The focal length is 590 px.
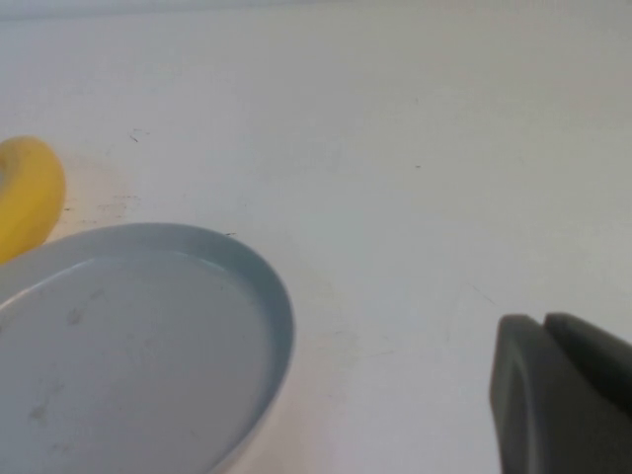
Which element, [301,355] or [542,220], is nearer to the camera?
[301,355]

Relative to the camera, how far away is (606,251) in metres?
0.346

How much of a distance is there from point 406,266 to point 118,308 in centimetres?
15.7

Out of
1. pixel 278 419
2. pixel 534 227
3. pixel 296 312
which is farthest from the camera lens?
pixel 534 227

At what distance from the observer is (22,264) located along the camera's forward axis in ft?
1.039

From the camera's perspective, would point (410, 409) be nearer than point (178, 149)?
Yes

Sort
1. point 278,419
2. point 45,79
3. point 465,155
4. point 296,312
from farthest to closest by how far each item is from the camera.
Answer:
point 45,79
point 465,155
point 296,312
point 278,419

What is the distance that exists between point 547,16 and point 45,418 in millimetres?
623

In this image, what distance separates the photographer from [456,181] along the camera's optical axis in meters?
0.400

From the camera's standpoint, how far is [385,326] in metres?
0.300

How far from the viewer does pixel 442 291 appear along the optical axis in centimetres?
31.9

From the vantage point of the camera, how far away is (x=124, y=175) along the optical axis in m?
0.401

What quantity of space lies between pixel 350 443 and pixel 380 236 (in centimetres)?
14.0

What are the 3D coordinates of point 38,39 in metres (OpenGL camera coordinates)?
(-0.261, 0.199, -0.581)

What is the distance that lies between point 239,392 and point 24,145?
0.229 meters

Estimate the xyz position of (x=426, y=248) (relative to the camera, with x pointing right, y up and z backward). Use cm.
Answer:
(6.9, -0.3, -34.6)

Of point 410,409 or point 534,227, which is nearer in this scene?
point 410,409

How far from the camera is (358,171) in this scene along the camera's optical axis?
409mm

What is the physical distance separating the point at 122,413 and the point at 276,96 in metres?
0.312

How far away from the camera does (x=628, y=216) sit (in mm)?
372

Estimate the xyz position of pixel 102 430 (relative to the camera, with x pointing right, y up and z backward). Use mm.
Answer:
(-86, -78, -251)

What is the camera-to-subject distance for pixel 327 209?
0.374m
